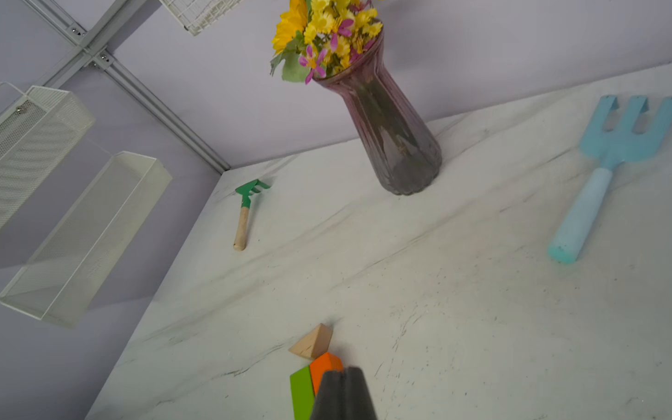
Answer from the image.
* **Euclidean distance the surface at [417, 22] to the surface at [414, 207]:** 10 inches
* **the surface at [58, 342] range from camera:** 25 inches
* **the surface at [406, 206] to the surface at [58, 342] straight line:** 29 inches
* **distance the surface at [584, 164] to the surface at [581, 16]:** 7 inches
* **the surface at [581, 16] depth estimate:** 15 inches
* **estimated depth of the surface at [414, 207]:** 18 inches
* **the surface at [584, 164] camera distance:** 14 inches
